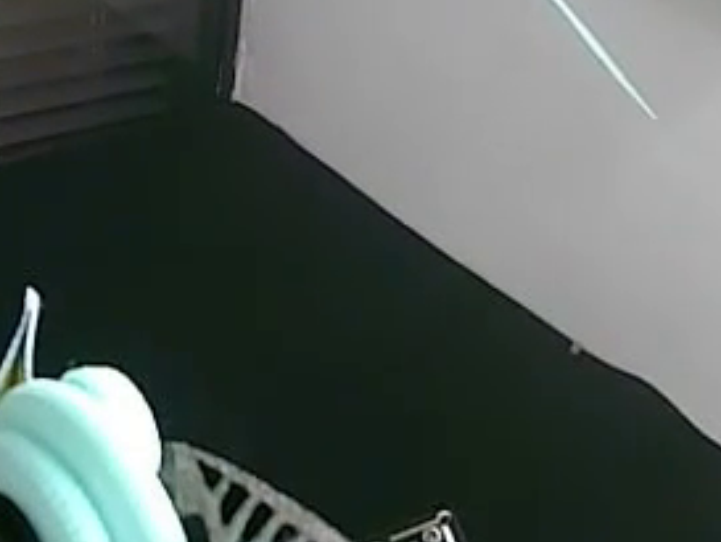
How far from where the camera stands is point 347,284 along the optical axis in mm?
757

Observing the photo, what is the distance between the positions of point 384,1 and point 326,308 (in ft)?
0.604

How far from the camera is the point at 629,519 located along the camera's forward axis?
2.057 feet

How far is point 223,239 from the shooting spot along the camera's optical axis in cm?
78.1

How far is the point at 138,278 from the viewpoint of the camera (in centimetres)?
73.1

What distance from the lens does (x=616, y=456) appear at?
664 millimetres

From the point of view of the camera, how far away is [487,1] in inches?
25.24

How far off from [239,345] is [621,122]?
24.1cm

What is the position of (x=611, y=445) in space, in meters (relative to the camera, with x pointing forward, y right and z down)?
(0.671, 0.133, 0.094)

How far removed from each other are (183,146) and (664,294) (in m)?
0.382

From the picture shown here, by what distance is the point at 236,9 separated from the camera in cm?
81.1

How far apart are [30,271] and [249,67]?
0.697 feet

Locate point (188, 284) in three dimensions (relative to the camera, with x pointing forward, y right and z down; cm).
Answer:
(73.4, -10.5, 0.8)

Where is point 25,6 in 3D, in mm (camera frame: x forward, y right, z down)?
(727, -208, -165)

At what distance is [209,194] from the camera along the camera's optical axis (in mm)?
822

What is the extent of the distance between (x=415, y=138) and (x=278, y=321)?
0.136m

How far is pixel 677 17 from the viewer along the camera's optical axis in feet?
1.849

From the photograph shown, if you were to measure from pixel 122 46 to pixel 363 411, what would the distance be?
1.001 ft
